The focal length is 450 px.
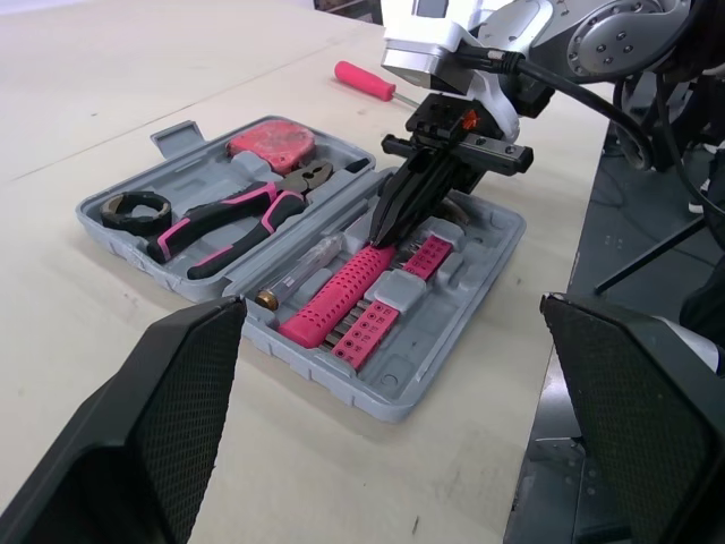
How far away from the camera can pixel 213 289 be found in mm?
243

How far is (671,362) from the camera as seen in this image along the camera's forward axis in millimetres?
65

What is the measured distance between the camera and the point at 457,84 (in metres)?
0.241

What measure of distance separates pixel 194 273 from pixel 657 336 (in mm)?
224

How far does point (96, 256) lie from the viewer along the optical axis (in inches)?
10.68

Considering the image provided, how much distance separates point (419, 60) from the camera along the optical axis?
8.66 inches

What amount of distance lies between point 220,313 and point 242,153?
0.946ft

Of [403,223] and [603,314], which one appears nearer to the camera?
[603,314]

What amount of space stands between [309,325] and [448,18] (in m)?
0.167

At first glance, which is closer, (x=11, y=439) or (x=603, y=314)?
(x=603, y=314)

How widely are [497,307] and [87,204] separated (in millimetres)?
266

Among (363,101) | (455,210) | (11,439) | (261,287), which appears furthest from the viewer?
(363,101)

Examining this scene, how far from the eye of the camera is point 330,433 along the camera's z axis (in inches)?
7.94

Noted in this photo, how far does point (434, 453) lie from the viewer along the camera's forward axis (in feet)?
0.656

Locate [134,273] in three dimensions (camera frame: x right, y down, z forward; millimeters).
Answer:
(-136, 0, 262)

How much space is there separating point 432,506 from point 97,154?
0.366 meters

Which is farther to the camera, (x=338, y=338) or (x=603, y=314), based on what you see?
(x=338, y=338)

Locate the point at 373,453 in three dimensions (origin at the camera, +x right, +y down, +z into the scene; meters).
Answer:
(0.004, 0.080, 0.197)

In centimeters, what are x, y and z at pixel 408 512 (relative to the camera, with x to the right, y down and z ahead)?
(1.8, 9.8, 18.1)

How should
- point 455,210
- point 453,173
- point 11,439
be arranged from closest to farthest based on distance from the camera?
point 11,439, point 453,173, point 455,210

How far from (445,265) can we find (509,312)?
0.048 meters

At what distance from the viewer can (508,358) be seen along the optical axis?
24.7 centimetres

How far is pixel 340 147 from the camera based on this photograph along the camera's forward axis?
37.4cm
